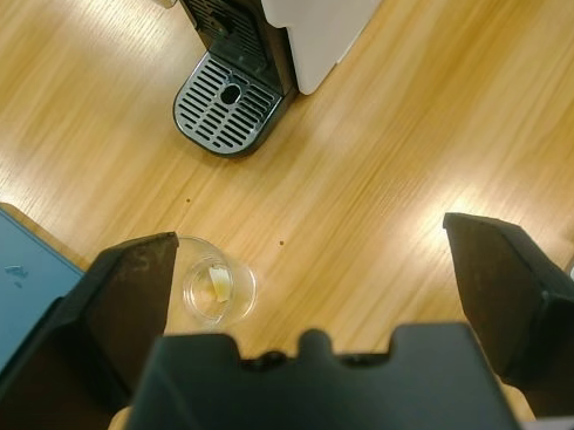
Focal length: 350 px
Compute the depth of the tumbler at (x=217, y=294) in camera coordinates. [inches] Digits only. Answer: 12.3
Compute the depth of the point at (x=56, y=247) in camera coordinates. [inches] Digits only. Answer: 13.6
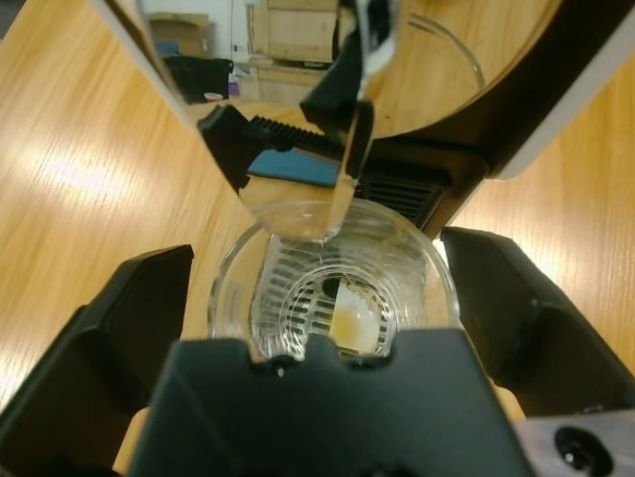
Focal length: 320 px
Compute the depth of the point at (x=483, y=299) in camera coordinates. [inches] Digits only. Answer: 3.7
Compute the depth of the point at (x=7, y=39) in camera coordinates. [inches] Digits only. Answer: 12.1
